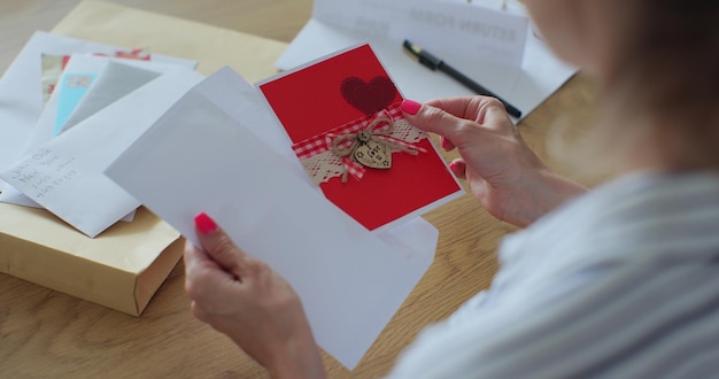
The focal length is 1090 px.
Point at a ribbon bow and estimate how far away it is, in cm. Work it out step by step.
Location: (369, 147)
Opposite edges: (334, 154), (423, 148)
Span in the image = √((423 − 334)² + (154 − 148)²) = 89 px
Physical span ≈ 6.6 cm
Distance = focal length × physical span ÷ span in the image = 1090 × 6.6 ÷ 89 = 80.8 cm
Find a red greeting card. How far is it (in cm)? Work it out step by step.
Location: (360, 139)
Opposite edges: (295, 70), (426, 210)
Span in the image = √((426 − 295)² + (210 − 70)²) = 192 px
Physical span ≈ 14.4 cm
Distance = focal length × physical span ÷ span in the image = 1090 × 14.4 ÷ 192 = 81.8 cm
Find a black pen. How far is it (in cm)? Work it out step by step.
Location: (455, 75)
Opposite edges: (404, 44), (520, 114)
Span in the image = √((520 − 404)² + (114 − 44)²) = 135 px
Physical span ≈ 12.3 cm
Distance = focal length × physical span ÷ span in the image = 1090 × 12.3 ÷ 135 = 99.3 cm
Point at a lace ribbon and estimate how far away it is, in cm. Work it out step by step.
Location: (345, 141)
Opposite edges: (302, 163), (412, 125)
Span in the image = √((412 − 302)² + (163 − 125)²) = 116 px
Physical span ≈ 8.7 cm
Distance = focal length × physical span ÷ span in the image = 1090 × 8.7 ÷ 116 = 81.8 cm
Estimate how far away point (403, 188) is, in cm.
80.1
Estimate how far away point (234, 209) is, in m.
0.742
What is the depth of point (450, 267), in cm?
83.2
